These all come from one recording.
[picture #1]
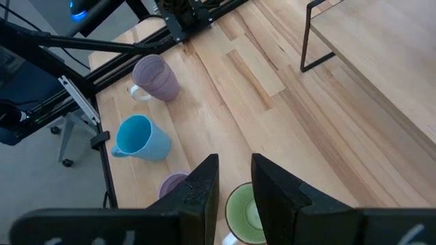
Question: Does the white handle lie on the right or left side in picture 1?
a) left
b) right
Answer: a

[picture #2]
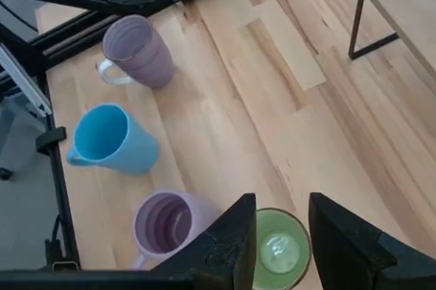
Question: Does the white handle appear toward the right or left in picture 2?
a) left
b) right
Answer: a

